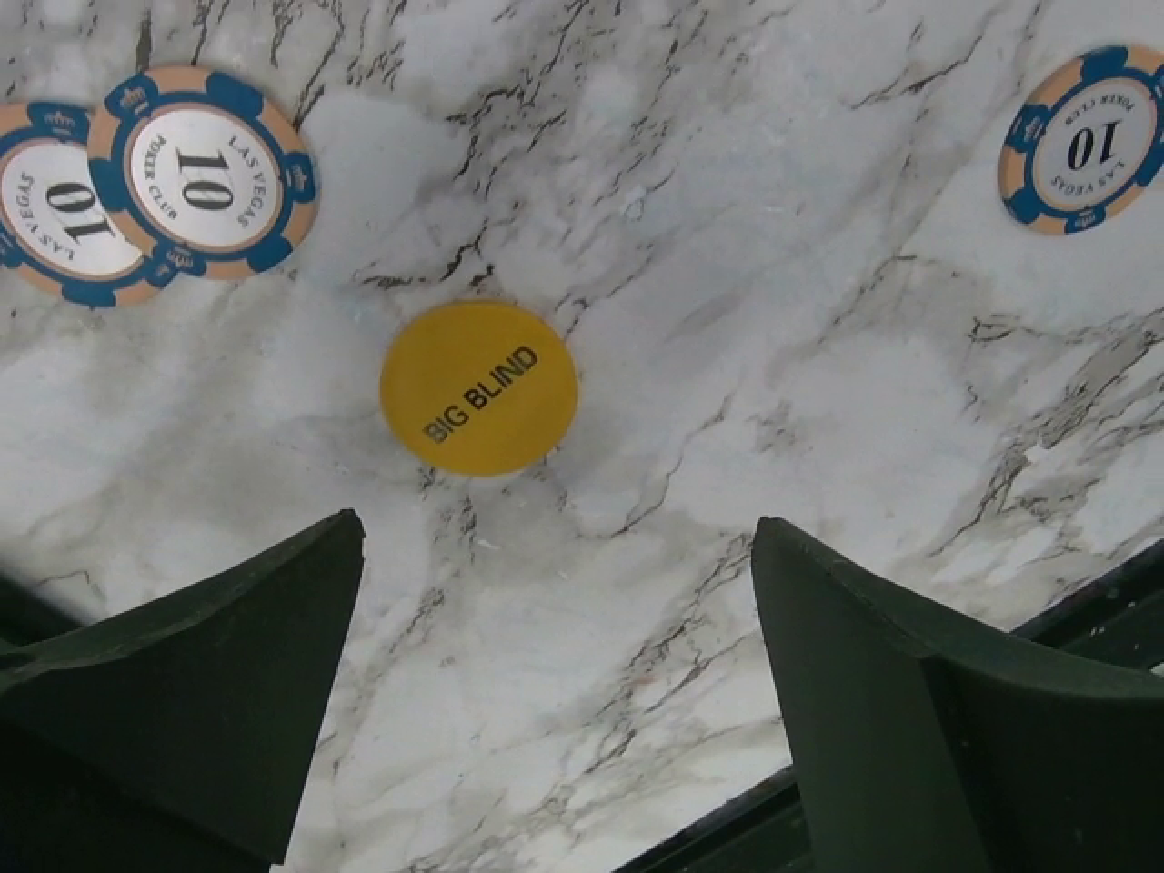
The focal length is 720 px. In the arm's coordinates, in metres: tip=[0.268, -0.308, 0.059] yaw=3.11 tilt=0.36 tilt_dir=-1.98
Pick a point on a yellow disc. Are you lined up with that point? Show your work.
Yellow disc: pixel (479, 381)
Spot straight below the gripper: (539, 437)
Error right in the image ≈ -0.014 m
Error up in the image ≈ 0.018 m
Image right, in the arm's axes = (cos(yaw), sin(yaw)) = (cos(3.11), sin(3.11)) = (-1.000, 0.032)
Image up, in the arm's axes = (-sin(yaw), cos(yaw)) = (-0.032, -1.000)
Move = error right × image right + error up × image up = -0.014 × (-1.000, 0.032) + 0.018 × (-0.032, -1.000) = (0.013, -0.018) m
New position = tip + move = (0.268, -0.308) + (0.013, -0.018) = (0.281, -0.326) m
Distance to move = √(0.013² + (-0.018)²) = 0.022 m
Lined up (within 0.02 m)? 0.022 ≥ 0.02, so no
